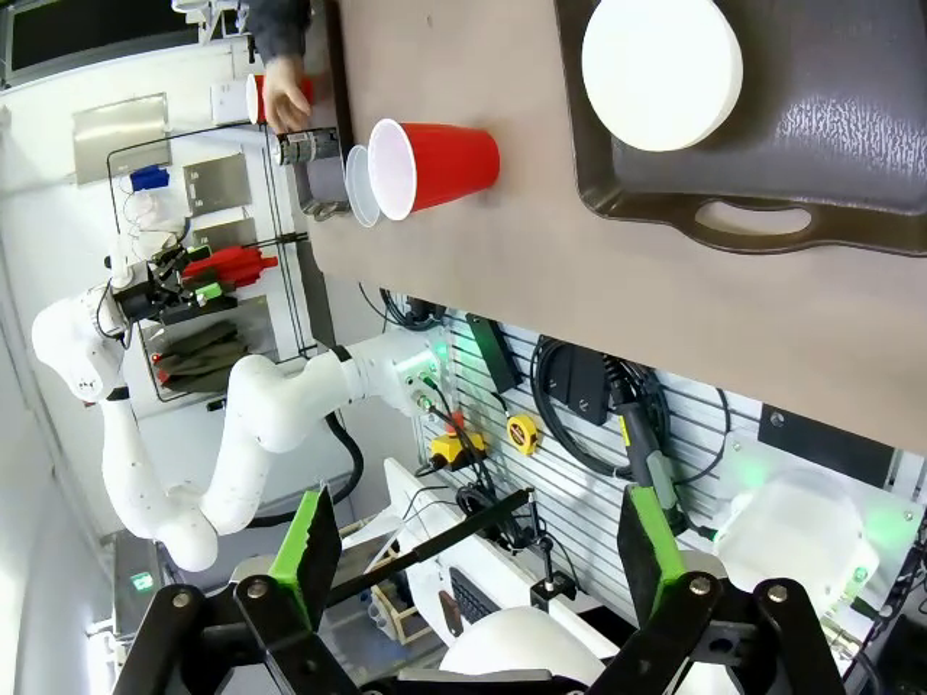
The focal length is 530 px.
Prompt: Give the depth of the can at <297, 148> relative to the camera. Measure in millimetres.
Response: I'd estimate 828 millimetres.

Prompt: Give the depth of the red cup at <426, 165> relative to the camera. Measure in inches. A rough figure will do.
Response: It's roughly 17 inches from the lens.

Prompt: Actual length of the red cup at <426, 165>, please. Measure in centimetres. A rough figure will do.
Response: 13 centimetres, roughly.

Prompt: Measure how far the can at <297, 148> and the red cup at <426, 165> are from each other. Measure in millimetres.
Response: Approximately 505 millimetres.

